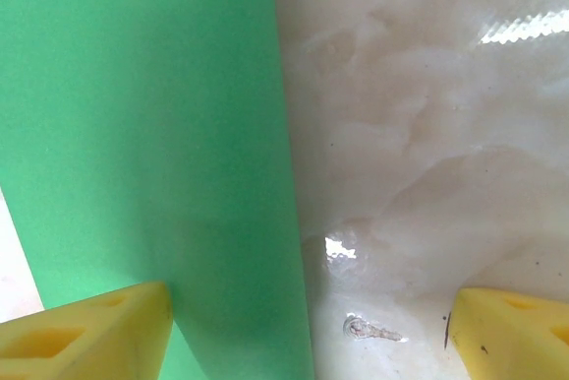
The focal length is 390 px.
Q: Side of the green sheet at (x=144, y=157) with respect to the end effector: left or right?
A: left
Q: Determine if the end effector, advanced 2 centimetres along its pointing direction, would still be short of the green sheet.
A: no
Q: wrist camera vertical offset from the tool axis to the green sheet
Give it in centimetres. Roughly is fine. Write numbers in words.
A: up: three centimetres
